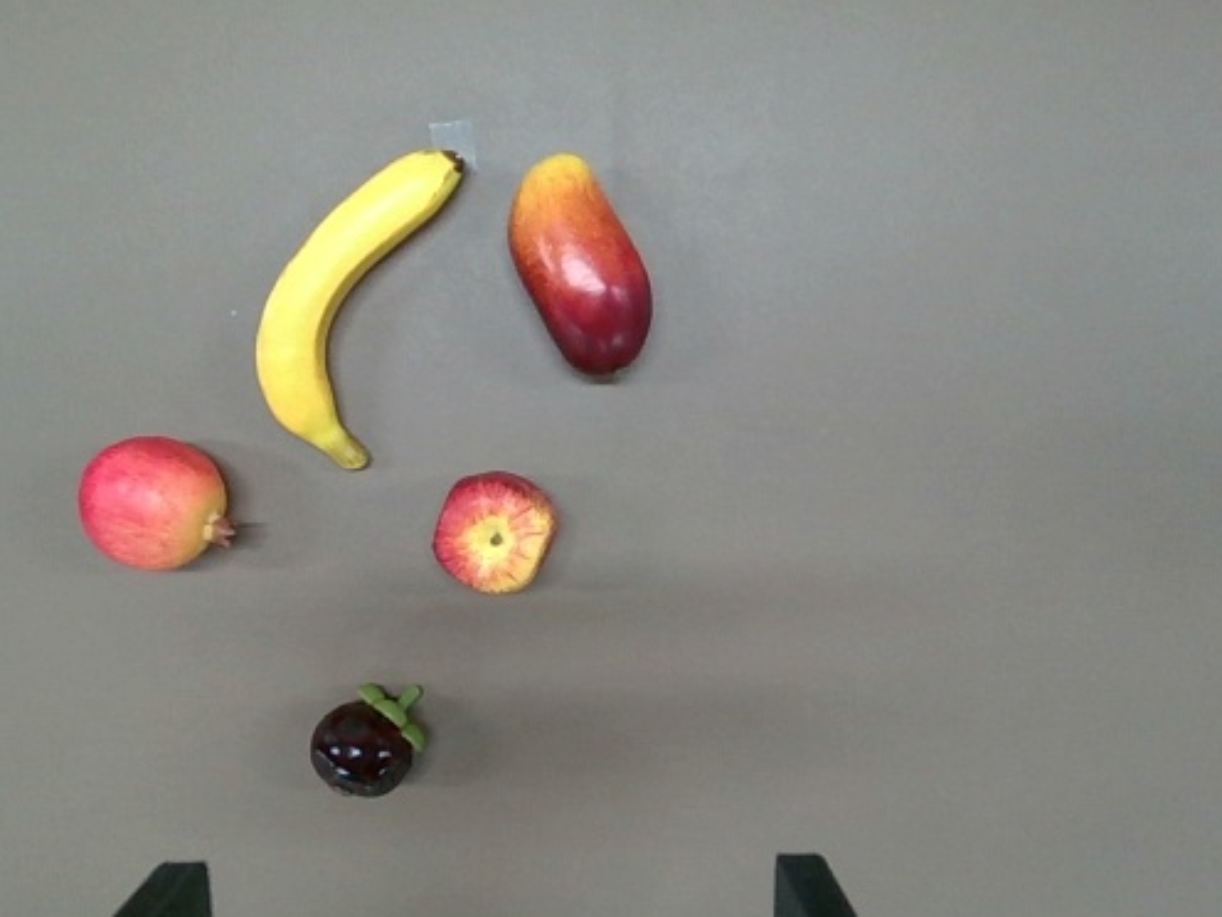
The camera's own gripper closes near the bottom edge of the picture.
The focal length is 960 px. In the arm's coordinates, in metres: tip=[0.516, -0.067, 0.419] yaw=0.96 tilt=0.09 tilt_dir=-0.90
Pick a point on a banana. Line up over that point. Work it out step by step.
Banana: pixel (407, 193)
Spot straight below the gripper: (560, 497)
Error right in the image ≈ -0.079 m
Error up in the image ≈ 0.176 m
Image right, in the arm's axes = (cos(yaw), sin(yaw)) = (cos(0.96), sin(0.96)) = (0.574, 0.819)
Image up, in the arm's axes = (-sin(yaw), cos(yaw)) = (-0.819, 0.574)
Move = error right * image right + error up * image up = -0.079 * (0.574, 0.819) + 0.176 * (-0.819, 0.574) = (-0.189, 0.036) m
Goal = tip + move = (0.516, -0.067) + (-0.189, 0.036) = (0.327, -0.031) m
Distance to move = sqrt((-0.189)^2 + 0.036^2) = 0.192 m
Lined up before the move (within 0.02 m)? 0.192 >= 0.02, so no
